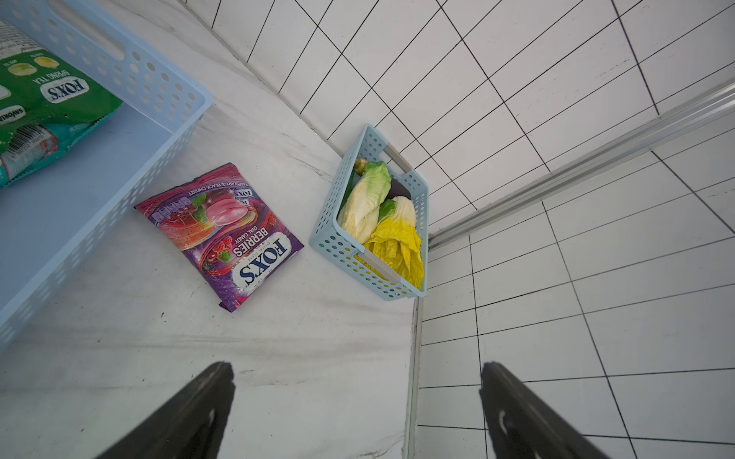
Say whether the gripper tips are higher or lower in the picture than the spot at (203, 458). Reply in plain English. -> In the picture, the gripper tips appear higher than the spot at (203, 458).
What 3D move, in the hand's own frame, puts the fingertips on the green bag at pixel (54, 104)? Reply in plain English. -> Go 291 millimeters left, 79 millimeters up and 204 millimeters forward.
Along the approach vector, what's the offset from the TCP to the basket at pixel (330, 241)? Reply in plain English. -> 284 millimeters in the pointing direction.
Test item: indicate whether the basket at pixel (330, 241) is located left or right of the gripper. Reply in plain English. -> For the basket at pixel (330, 241), it's left.
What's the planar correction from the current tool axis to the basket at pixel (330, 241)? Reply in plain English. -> To center the basket at pixel (330, 241) on the tool axis, the gripper moves 44 millimeters left and 104 millimeters down.
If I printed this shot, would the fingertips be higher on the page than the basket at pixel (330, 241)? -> No.
